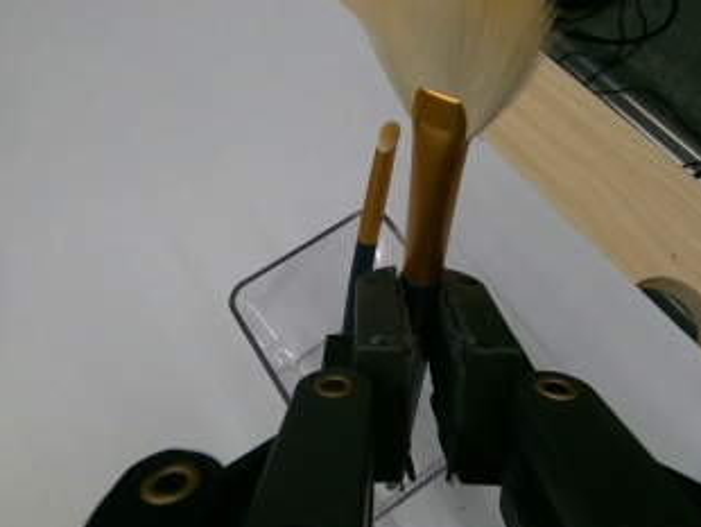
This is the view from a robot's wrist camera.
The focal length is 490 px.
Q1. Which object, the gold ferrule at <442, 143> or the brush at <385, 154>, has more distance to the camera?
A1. the brush

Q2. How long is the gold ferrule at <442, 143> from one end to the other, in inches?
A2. approx. 1.4 in

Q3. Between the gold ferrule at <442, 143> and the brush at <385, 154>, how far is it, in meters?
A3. approx. 0.073 m

